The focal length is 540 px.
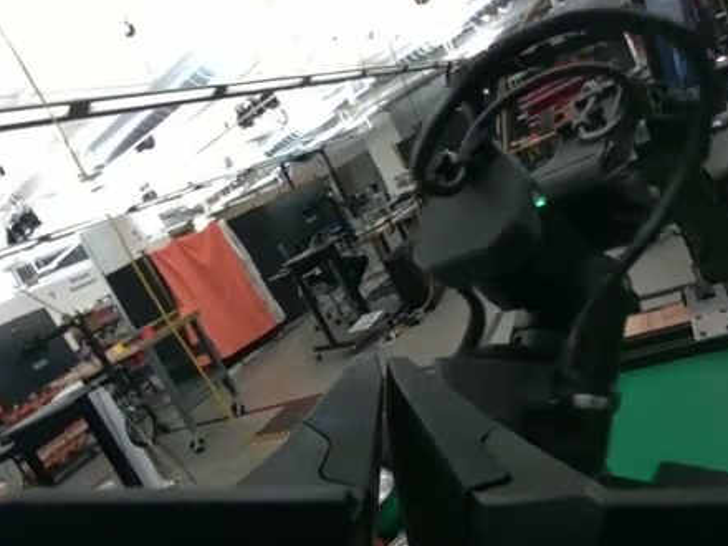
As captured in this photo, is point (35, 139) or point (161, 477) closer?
point (161, 477)

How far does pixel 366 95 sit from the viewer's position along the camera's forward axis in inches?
227.46

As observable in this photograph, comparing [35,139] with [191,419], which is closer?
[191,419]

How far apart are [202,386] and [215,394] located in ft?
0.481

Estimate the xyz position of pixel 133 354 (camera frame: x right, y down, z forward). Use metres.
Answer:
(-1.693, 0.601, 3.817)

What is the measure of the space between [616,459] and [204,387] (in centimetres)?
445.9

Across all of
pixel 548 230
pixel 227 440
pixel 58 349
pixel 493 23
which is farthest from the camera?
pixel 493 23

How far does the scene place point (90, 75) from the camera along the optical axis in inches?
153.36

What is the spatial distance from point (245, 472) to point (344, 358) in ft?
4.431

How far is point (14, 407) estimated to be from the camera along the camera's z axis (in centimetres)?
258.6

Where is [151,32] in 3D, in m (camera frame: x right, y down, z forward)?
(-1.646, -1.859, 4.072)

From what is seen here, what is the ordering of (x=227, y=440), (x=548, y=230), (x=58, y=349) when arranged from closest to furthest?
1. (x=548, y=230)
2. (x=58, y=349)
3. (x=227, y=440)

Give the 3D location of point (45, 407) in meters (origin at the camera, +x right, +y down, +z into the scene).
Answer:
(-1.783, 0.755, 2.868)

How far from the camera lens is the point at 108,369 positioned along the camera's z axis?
314.2 centimetres

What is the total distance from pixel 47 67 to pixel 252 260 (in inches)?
113.78

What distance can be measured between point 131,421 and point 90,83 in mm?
2514

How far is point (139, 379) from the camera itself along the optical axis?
4055 millimetres

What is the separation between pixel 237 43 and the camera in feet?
15.311

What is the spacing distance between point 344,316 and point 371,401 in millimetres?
4904

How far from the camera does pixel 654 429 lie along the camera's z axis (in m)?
0.622

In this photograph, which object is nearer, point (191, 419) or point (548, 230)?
point (548, 230)

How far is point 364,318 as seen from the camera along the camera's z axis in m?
4.742

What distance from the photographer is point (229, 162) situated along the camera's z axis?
5670mm
